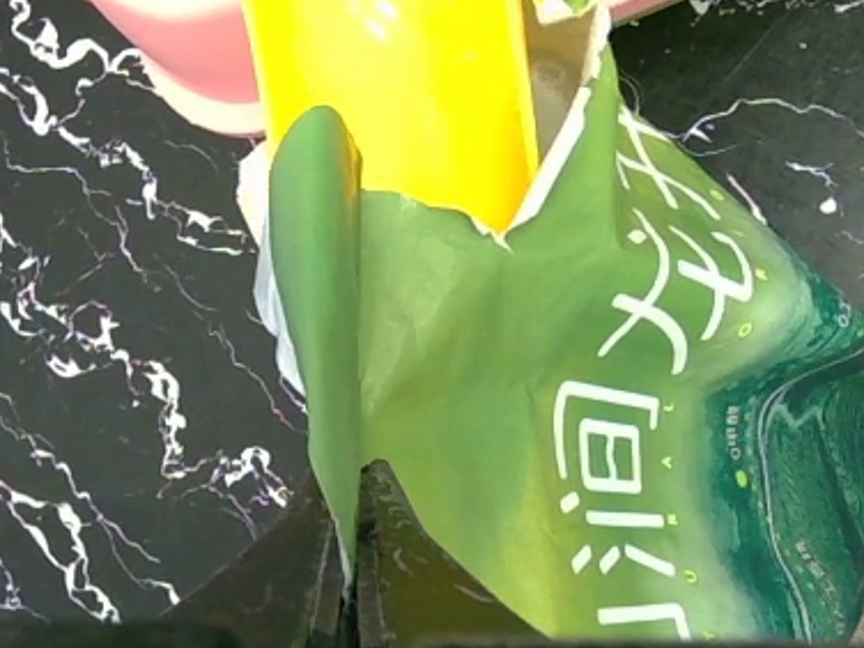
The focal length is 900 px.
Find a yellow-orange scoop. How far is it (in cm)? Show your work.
Pixel: (384, 8)
Edges: (251, 33), (521, 4)
Span in pixels = sqrt((521 - 251)^2 + (33 - 4)^2) = 272 px
Actual span ≈ 5.7 cm
Distance from the camera = focal length * actual span / span in pixels = 900 * 5.7 / 272 = 18.9 cm
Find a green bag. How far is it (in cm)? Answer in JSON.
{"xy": [619, 400], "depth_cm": 20.2}
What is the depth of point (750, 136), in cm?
35.6
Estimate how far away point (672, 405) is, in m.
0.214
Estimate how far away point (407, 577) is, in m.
0.093
